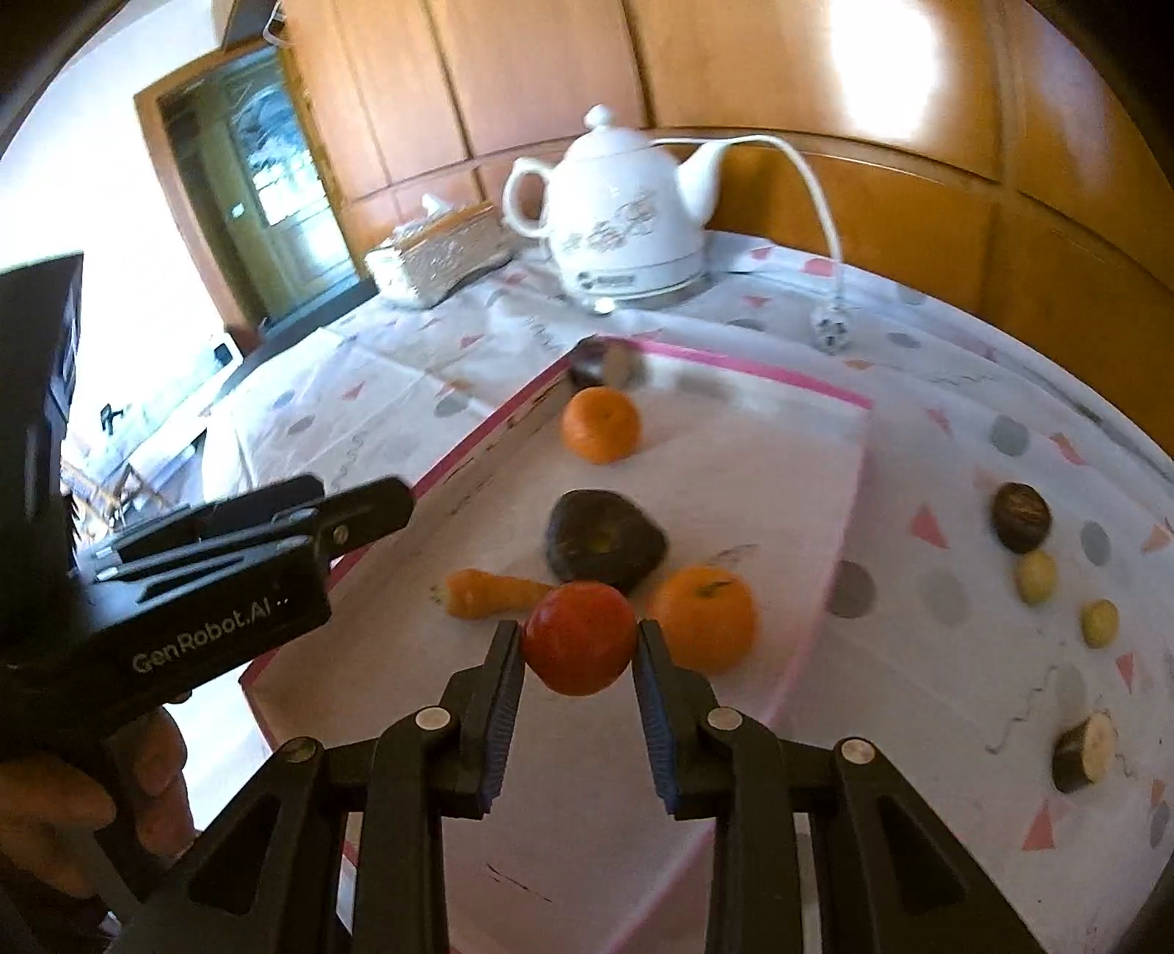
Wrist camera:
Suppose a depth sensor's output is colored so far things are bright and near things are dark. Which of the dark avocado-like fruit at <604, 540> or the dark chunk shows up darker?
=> the dark avocado-like fruit
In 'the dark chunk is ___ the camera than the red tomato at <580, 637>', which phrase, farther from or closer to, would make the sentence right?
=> farther from
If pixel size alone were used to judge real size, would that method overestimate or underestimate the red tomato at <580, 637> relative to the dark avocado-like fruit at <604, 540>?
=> overestimate
